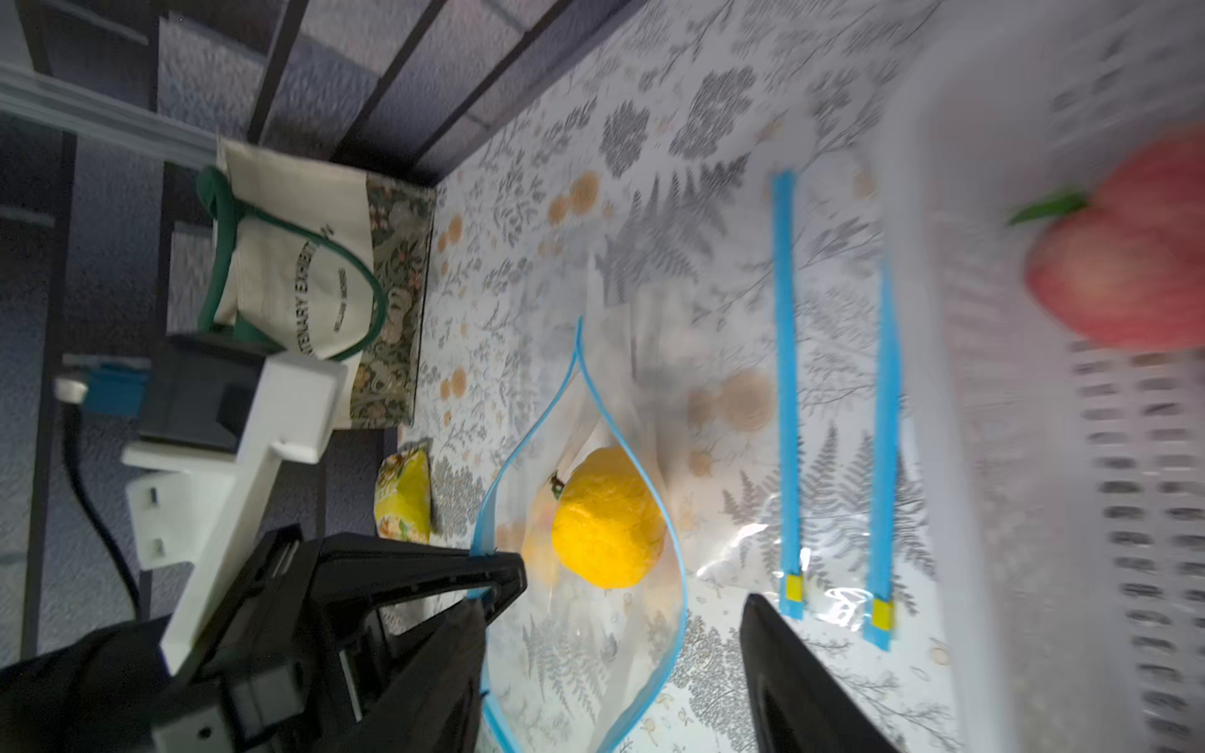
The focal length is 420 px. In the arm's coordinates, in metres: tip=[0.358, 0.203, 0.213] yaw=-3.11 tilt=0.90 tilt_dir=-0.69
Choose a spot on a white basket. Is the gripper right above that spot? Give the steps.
White basket: at (1060, 430)
Where the gripper would land: (856, 497)
Gap right in the image: about 0.083 m
Gap up in the image: about 0.039 m
Image right, in the arm's axes = (cos(yaw), sin(yaw)) = (cos(-3.11), sin(-3.11)) = (-1.000, -0.032)
Image up, in the arm's axes = (-sin(yaw), cos(yaw)) = (0.032, -1.000)
Move = gap right * image right + gap up * image up = 0.083 * (-1.000, -0.032) + 0.039 * (0.032, -1.000) = (-0.082, -0.042) m
New position = tip + move = (0.358, 0.203) + (-0.082, -0.042) = (0.276, 0.161) m
Length of the move = sqrt((-0.082)^2 + (-0.042)^2) = 0.092 m
Lined up (within 0.02 m)? 0.092 >= 0.02, so no
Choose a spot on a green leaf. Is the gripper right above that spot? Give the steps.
Green leaf: at (1060, 205)
Where the gripper would land: (856, 497)
Gap right in the image: about 0.085 m
Gap up in the image: about 0.121 m
Image right, in the arm's axes = (cos(yaw), sin(yaw)) = (cos(-3.11), sin(-3.11)) = (-1.000, -0.032)
Image up, in the arm's axes = (-sin(yaw), cos(yaw)) = (0.032, -1.000)
Move = gap right * image right + gap up * image up = 0.085 * (-1.000, -0.032) + 0.121 * (0.032, -1.000) = (-0.081, -0.124) m
New position = tip + move = (0.358, 0.203) + (-0.081, -0.124) = (0.277, 0.079) m
Length of the move = sqrt((-0.081)^2 + (-0.124)^2) = 0.148 m
Lined up (within 0.02 m)? 0.148 >= 0.02, so no
